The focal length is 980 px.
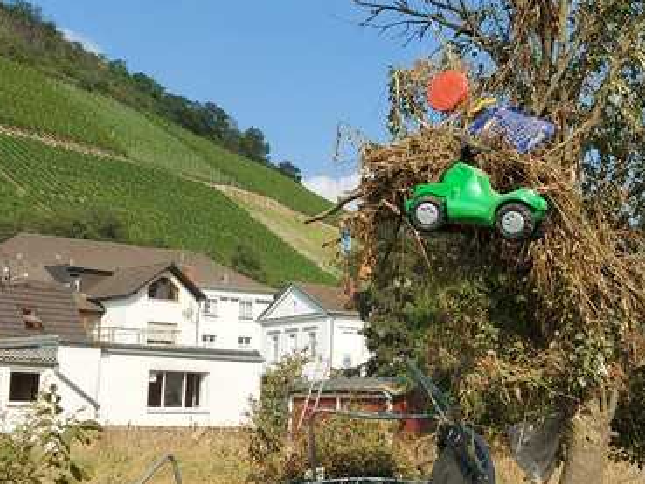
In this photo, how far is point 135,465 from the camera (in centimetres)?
1811

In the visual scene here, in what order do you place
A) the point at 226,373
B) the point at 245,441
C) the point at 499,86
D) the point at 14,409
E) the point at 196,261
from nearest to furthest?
1. the point at 499,86
2. the point at 245,441
3. the point at 14,409
4. the point at 226,373
5. the point at 196,261

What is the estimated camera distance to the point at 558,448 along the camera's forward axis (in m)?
7.27

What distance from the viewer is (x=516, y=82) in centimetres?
733

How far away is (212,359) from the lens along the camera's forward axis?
117ft

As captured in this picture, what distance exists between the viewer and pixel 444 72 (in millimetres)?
6563

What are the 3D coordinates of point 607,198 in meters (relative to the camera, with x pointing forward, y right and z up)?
(7.22, 2.13, 0.33)

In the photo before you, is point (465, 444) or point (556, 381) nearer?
point (556, 381)

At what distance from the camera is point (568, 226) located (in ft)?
20.3

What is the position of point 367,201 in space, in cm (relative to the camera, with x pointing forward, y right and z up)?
(668, 31, 27)

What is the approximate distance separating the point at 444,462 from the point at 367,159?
464cm

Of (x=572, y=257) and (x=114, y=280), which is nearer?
(x=572, y=257)

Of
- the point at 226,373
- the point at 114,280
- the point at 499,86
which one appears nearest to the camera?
the point at 499,86

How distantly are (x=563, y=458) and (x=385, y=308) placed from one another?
170cm

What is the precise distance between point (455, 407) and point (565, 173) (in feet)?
6.99

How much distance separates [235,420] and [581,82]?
29455 mm

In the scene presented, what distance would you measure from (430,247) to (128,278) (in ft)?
173

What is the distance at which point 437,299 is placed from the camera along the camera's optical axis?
6.79 meters

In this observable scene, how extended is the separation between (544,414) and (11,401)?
2707cm

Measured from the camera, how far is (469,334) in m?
6.66

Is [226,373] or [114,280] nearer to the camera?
[226,373]

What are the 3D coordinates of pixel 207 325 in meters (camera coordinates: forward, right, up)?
(65.54, -7.55, -5.54)

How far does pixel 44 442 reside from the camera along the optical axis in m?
6.22
